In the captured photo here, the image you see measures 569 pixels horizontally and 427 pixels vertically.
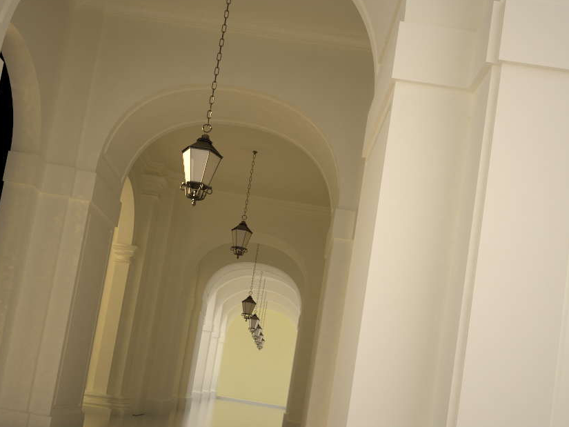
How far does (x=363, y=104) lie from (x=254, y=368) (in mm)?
35390

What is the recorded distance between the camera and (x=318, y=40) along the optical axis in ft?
31.6

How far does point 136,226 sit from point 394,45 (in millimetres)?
11835

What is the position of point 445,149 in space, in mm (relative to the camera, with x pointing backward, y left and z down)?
(-4388, -1114, -430)

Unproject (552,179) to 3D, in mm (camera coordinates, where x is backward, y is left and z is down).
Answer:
(-3913, -1667, -202)

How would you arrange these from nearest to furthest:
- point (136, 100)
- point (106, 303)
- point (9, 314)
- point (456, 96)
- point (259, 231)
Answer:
point (456, 96), point (9, 314), point (136, 100), point (106, 303), point (259, 231)

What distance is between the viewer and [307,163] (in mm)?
14657

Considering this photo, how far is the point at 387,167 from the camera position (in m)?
4.34

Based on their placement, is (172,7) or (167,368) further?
(167,368)

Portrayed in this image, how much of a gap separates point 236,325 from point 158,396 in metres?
27.1

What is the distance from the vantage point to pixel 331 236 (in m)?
8.94

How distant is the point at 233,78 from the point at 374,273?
6022 mm

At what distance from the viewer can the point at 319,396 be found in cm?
819

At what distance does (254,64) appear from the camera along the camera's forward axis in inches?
376

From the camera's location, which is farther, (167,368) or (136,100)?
(167,368)

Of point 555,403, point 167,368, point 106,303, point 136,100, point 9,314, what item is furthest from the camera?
point 167,368

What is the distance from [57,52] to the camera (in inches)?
359

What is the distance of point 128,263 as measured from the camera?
15.1 metres

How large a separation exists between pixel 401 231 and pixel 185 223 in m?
13.9

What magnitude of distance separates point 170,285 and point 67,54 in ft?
28.9

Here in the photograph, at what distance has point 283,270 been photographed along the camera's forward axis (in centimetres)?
2189

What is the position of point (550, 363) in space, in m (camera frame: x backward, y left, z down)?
(-3.59, -1.61, 0.90)

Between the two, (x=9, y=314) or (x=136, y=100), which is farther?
(x=136, y=100)
